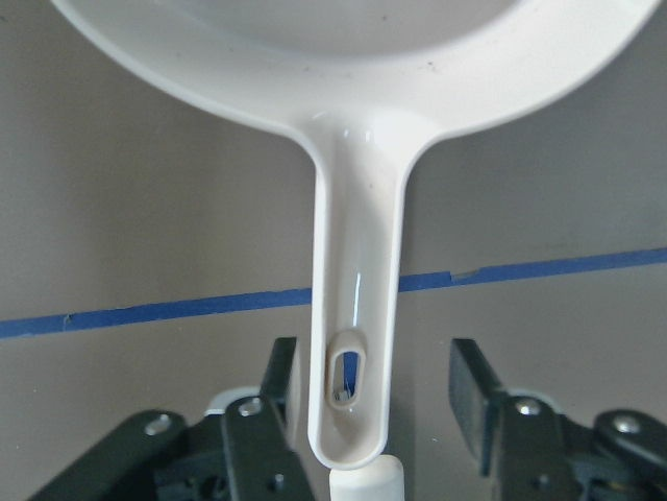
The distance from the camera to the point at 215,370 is 246 mm.
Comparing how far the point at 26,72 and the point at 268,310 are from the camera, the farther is the point at 268,310.
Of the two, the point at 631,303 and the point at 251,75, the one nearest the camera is the point at 251,75.
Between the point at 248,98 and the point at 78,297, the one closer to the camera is the point at 248,98.
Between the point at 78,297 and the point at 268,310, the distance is 87 mm.
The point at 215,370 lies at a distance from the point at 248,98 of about 136 mm.
